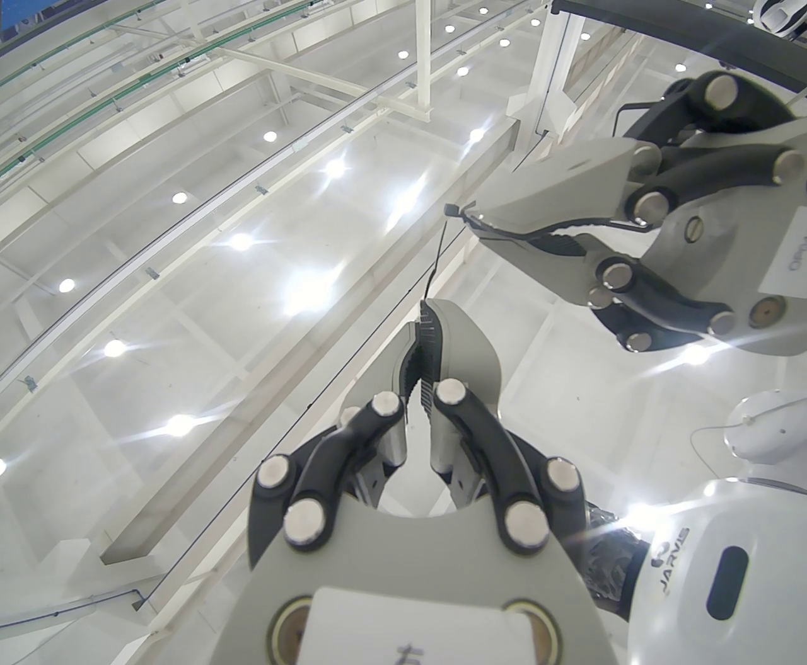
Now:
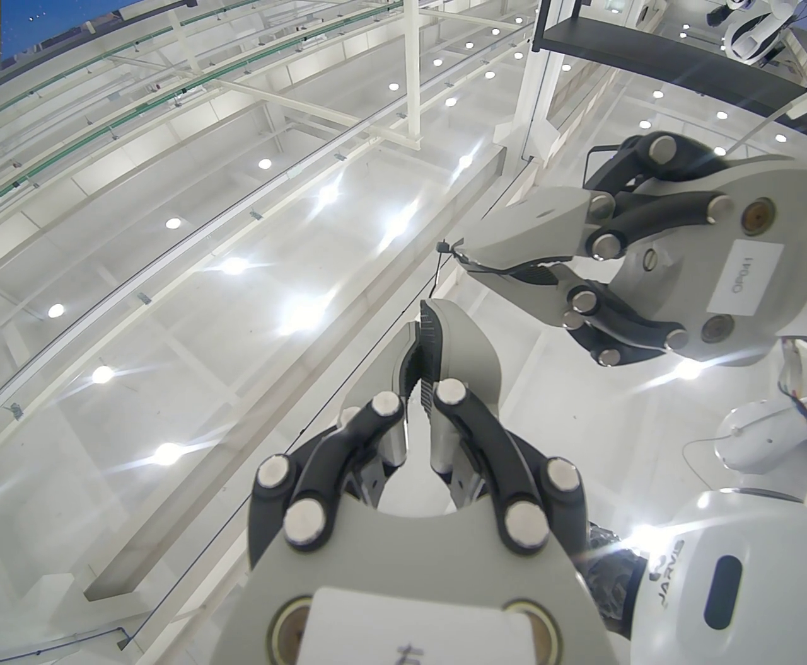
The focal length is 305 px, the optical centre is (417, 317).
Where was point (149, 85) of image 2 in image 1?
[152, 55]
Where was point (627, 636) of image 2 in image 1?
[624, 617]
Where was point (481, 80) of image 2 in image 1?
[496, 48]
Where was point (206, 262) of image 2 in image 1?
[213, 237]
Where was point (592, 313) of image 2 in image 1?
[625, 290]
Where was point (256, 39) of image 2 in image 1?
[261, 5]
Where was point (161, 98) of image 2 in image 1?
[164, 68]
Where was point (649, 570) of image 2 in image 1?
[651, 556]
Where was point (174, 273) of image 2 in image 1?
[181, 249]
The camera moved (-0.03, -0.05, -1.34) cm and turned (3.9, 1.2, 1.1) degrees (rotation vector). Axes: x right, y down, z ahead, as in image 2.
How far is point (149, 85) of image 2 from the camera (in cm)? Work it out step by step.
Same point in image 1: (152, 55)
Lens distortion: too large to triangulate
Estimated depth: about 360.1 cm
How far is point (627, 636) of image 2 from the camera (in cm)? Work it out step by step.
Same point in image 1: (624, 617)
Lens distortion: too large to triangulate
Estimated depth: about 43.5 cm
